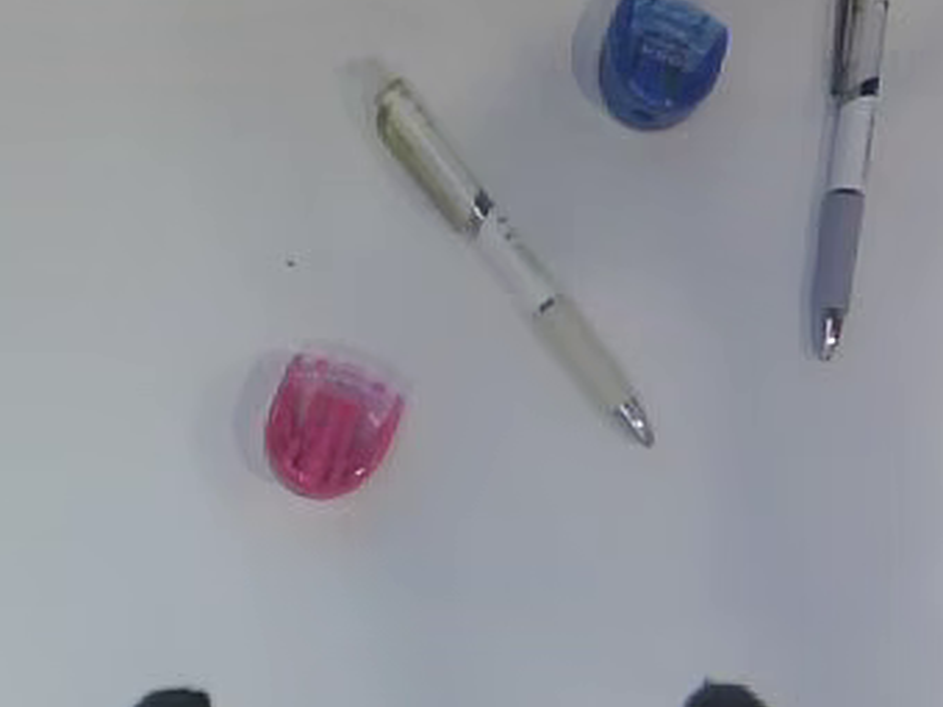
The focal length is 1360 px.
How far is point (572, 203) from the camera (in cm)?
43.7
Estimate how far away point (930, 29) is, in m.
0.465
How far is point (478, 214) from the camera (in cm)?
42.4
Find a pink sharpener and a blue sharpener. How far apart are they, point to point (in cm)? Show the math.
Pink sharpener: at (339, 408), depth ≈ 40.3 cm
Blue sharpener: at (664, 48), depth ≈ 42.9 cm
Offset across the image ≈ 15.1 cm
Depth offset = 42.9 − 40.3 = 2.6 cm
Distance = √(offset across the image² + depth offset²) = √(15.1² + 2.6²) = 15.3 cm
